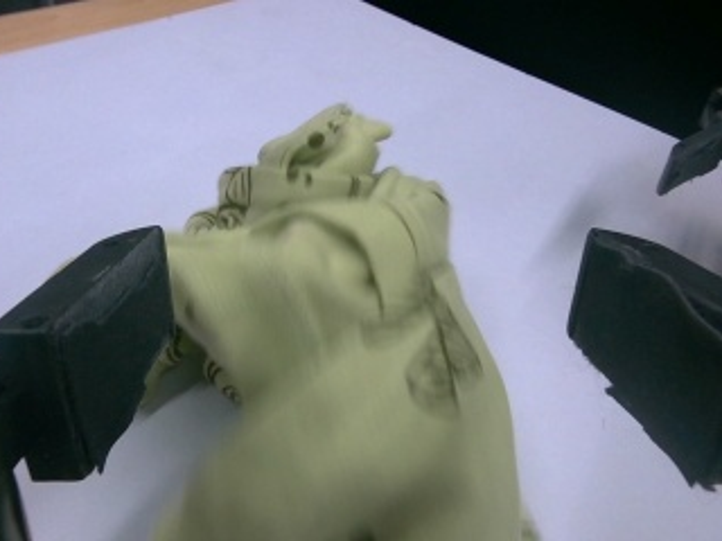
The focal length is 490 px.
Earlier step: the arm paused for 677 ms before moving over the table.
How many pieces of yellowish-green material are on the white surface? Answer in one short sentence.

There is one piece.

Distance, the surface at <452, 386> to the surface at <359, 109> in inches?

11.2 in

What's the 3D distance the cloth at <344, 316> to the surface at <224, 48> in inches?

13.5 in

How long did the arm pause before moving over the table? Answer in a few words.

677 ms

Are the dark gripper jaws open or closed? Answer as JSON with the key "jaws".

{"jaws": "open"}

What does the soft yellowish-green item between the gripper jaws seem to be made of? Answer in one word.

Fabric

